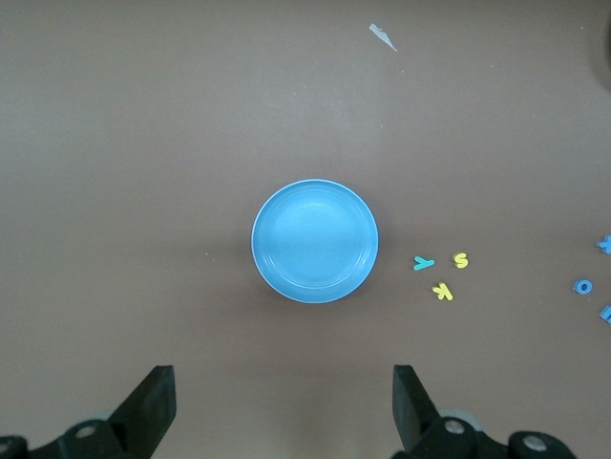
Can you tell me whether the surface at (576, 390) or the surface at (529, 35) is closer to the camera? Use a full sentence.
Comparing how far the surface at (576, 390) and the surface at (529, 35) are from the camera, the nearer is the surface at (529, 35).
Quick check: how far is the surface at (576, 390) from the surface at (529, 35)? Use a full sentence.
The surface at (576, 390) and the surface at (529, 35) sit about 59.8cm from each other.
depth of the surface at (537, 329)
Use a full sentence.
The distance from the camera to the surface at (537, 329) is 62.8cm.
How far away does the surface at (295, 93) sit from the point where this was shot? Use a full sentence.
The z-distance from the camera to the surface at (295, 93) is 56.2cm.
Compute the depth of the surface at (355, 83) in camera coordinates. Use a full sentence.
The z-distance from the camera to the surface at (355, 83) is 55.9cm.
